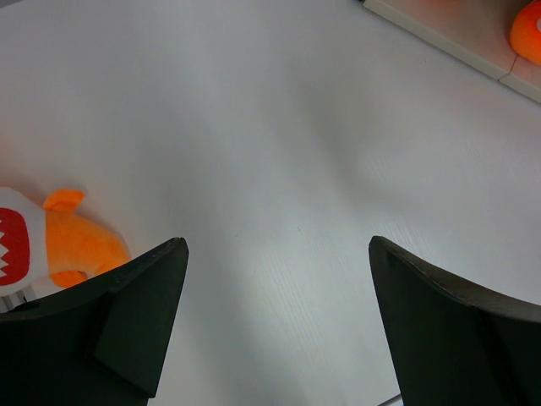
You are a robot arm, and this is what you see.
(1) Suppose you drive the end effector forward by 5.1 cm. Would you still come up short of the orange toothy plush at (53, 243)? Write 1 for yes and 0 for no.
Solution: 1
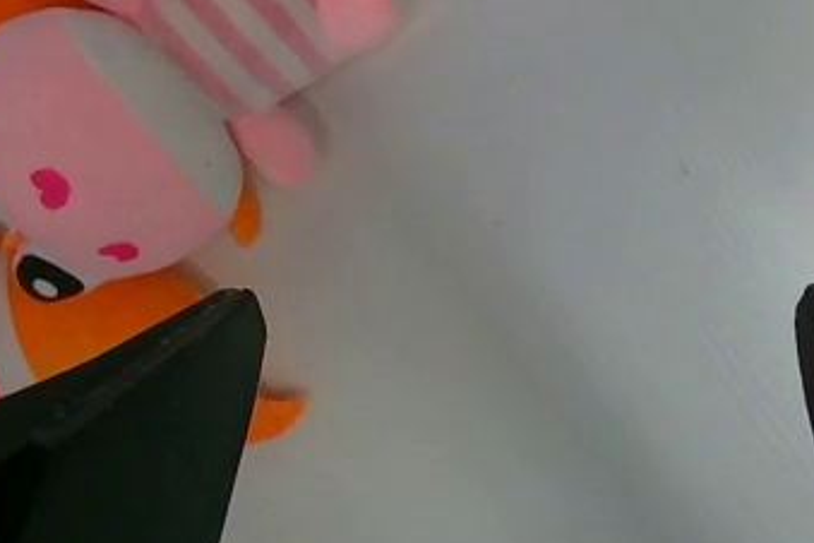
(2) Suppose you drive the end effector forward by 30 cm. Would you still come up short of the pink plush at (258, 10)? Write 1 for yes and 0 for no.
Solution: 0
